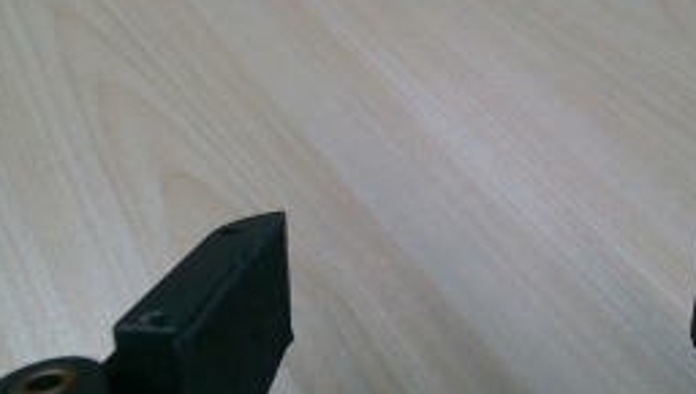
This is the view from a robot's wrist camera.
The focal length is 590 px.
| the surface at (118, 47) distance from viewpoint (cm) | 19.9 |
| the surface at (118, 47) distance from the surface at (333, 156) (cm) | 8.2 |
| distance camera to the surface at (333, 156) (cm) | 16.9 |
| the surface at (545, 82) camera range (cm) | 18.0 |
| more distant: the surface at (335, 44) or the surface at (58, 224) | surface at (335, 44) |
